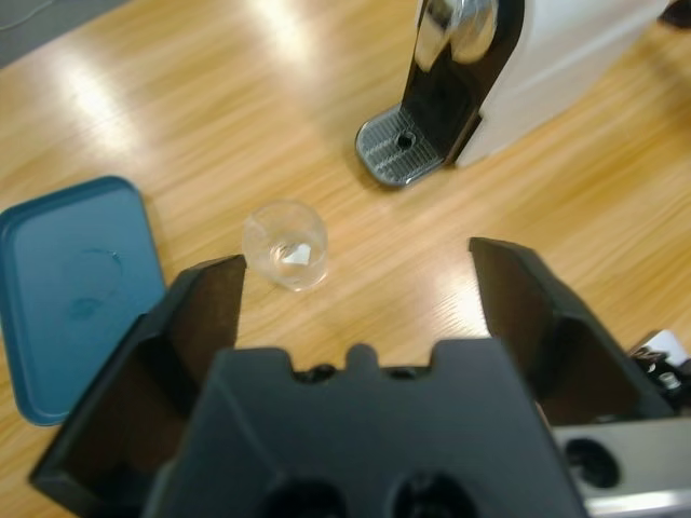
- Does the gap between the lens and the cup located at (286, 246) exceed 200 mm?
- Yes
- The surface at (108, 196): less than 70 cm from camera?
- Yes
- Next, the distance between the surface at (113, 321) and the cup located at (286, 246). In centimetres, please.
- Roughly 19.4 cm
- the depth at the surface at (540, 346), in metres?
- Roughly 0.081 m
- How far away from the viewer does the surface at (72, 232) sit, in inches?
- Roughly 13.6 in
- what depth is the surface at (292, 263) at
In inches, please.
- Roughly 13.7 in
